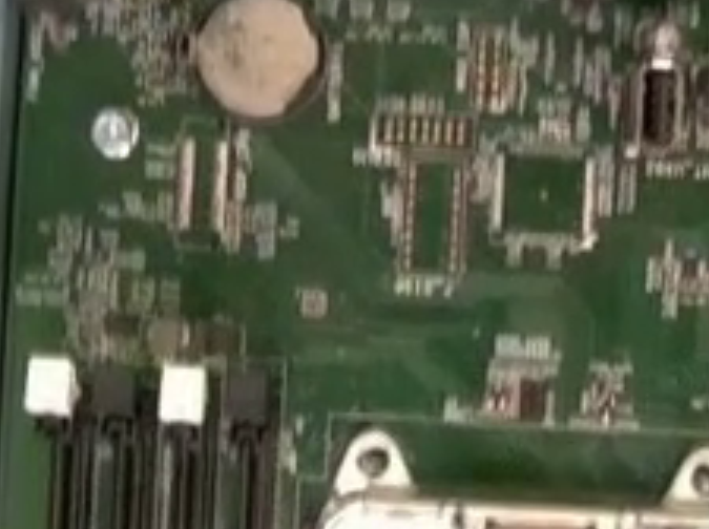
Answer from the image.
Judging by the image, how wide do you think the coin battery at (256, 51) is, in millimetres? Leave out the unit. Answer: 20
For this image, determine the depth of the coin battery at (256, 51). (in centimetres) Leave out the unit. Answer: 20.4
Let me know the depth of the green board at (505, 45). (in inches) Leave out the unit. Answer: 8.3
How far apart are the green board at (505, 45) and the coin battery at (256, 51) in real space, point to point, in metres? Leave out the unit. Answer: 0.041
